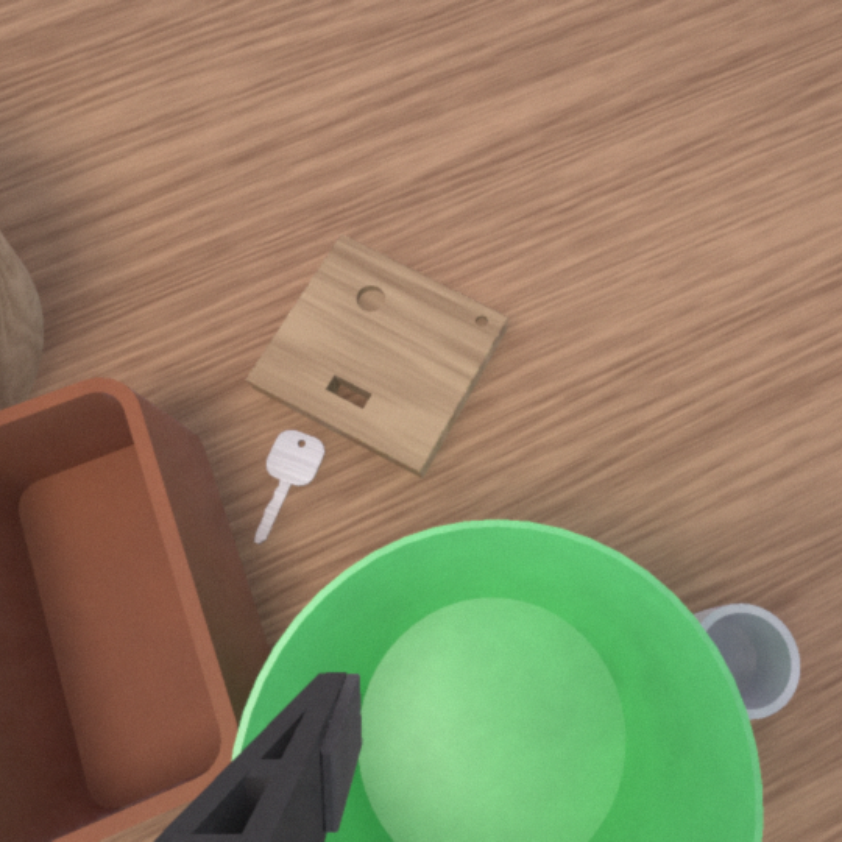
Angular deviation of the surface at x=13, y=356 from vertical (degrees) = 11 degrees
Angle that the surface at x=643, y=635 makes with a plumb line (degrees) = 8 degrees
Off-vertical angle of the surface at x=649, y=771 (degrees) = 11 degrees
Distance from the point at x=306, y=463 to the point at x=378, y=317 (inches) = 3 inches
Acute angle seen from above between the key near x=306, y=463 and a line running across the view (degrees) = 68 degrees
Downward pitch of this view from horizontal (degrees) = 74 degrees
